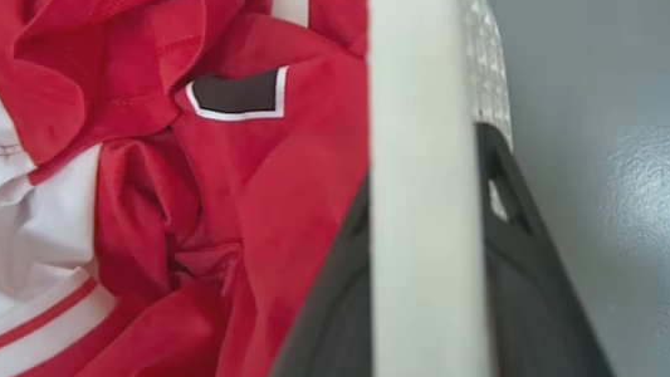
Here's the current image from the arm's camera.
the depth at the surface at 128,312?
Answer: It's roughly 201 mm from the lens.
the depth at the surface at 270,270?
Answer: It's roughly 159 mm from the lens.
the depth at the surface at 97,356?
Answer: It's roughly 191 mm from the lens.
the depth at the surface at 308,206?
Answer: It's roughly 158 mm from the lens.
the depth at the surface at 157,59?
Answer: It's roughly 208 mm from the lens.
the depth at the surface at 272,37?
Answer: It's roughly 195 mm from the lens.
